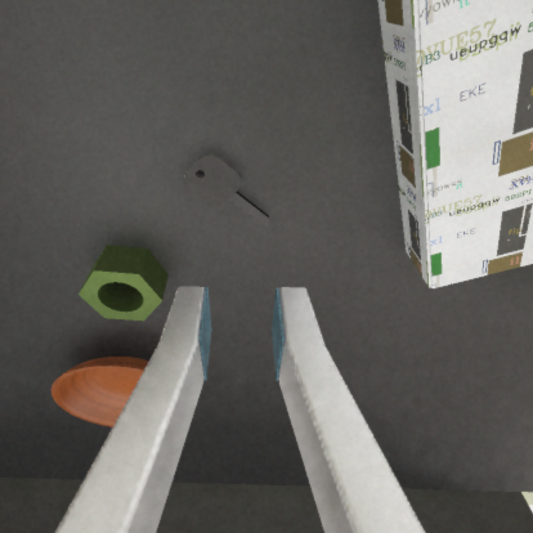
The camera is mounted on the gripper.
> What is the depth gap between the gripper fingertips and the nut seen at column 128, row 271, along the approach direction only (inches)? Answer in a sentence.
In the pointing direction, the distance still to close between the jaws and the nut seen at column 128, row 271 is 1.6 inches.
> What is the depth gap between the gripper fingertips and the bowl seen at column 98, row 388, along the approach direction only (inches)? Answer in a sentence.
In the pointing direction, the distance still to close between the jaws and the bowl seen at column 98, row 388 is 2.2 inches.
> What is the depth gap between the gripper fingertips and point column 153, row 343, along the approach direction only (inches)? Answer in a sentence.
In the pointing direction, the distance still to close between the jaws and point column 153, row 343 is 2.4 inches.
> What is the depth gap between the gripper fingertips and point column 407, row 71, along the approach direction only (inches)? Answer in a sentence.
In the pointing direction, the distance still to close between the jaws and point column 407, row 71 is 1.5 inches.
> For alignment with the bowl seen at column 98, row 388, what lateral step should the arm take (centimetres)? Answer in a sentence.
The lateral shift required before the jaws line up with the bowl seen at column 98, row 388 is 12.0 centimetres left.
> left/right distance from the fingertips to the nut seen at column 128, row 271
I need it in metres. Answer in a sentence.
Centering the tool tip on the nut seen at column 128, row 271 calls for a sideways translation of 0.058 metres left.
